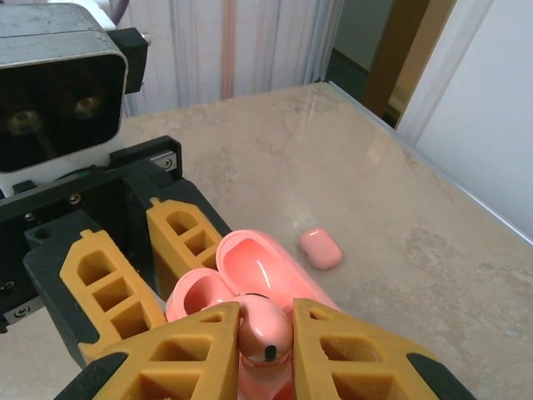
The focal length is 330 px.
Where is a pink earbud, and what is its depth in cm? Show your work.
Position in the image: (265, 331)
Opposite edges: (262, 295), (267, 362)
Size in the image = sqrt((267 - 262)**2 + (362 - 295)**2) = 67 px
Actual size ~ 1.7 cm
Depth = focal length * actual size / size in the image = 330 * 1.7 / 67 = 8.4 cm
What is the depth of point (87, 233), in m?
0.118
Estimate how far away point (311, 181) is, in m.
0.565
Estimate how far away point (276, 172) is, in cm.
56.9
